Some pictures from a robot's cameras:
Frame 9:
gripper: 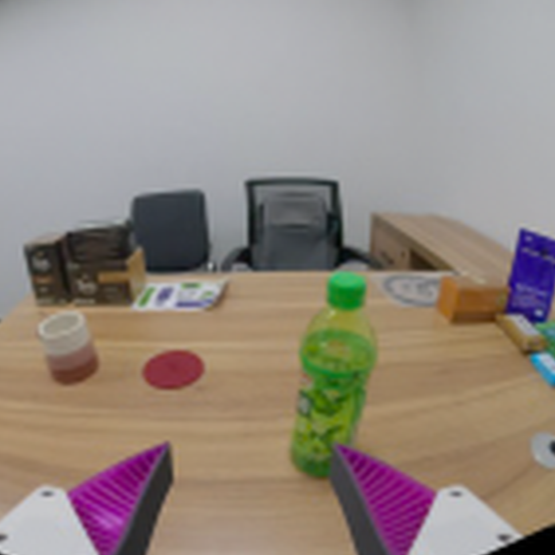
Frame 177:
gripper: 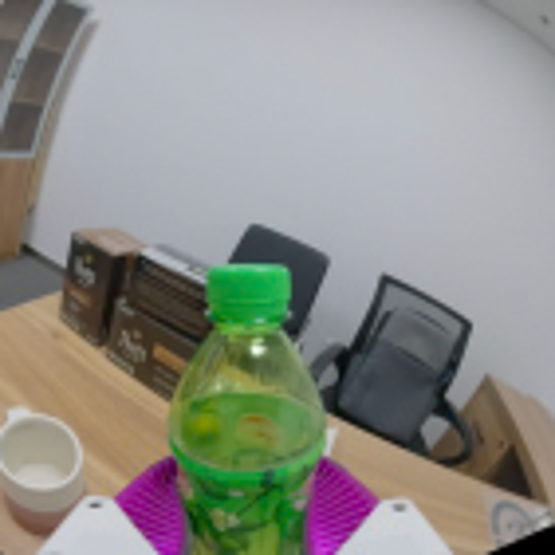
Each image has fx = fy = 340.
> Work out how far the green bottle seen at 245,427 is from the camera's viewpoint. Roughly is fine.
Around 8 cm.
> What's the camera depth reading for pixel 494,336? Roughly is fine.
Around 143 cm.
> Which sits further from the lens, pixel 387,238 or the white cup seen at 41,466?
Pixel 387,238.
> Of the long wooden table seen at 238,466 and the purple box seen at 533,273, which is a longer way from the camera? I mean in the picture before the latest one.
The purple box.
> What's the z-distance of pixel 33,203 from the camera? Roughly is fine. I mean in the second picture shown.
Around 196 cm.
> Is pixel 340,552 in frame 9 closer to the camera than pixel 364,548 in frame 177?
Nope.
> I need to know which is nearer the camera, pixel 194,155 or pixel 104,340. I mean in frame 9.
Pixel 104,340.
